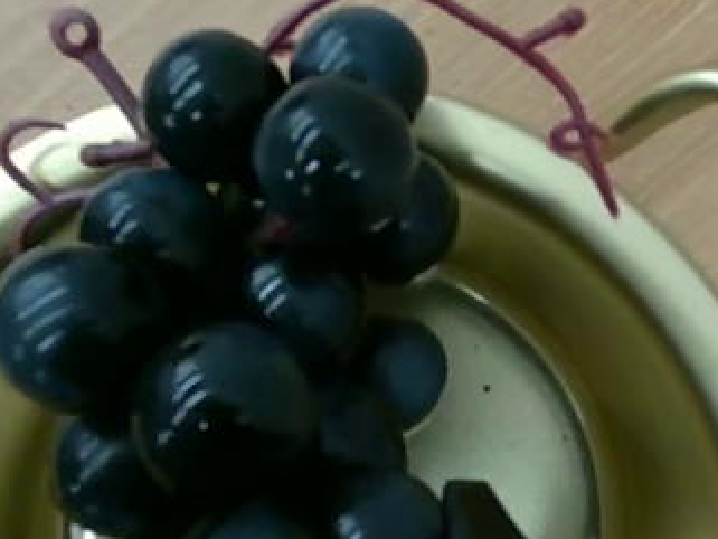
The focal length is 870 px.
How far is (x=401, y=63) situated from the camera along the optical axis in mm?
122

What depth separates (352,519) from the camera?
0.100 meters

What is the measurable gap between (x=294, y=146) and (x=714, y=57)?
0.146 m

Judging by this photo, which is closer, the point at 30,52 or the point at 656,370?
the point at 656,370

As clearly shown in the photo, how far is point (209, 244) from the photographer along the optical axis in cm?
11.6

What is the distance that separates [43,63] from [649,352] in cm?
16.5

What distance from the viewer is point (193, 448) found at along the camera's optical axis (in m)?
0.098

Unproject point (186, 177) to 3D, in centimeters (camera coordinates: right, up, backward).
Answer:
(-2.3, 1.2, -11.9)

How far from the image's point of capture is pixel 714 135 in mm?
205

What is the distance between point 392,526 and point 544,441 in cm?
10.4

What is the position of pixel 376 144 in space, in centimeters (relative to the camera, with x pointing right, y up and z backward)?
(0.2, 1.5, -10.5)

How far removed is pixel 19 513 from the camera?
0.571 feet

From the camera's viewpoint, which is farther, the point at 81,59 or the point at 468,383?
the point at 81,59

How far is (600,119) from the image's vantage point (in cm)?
20.8

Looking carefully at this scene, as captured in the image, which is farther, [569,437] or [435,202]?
[569,437]

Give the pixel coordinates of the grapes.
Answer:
[253,294]

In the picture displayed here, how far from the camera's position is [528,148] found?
5.33 inches

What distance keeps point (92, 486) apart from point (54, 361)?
0.018m
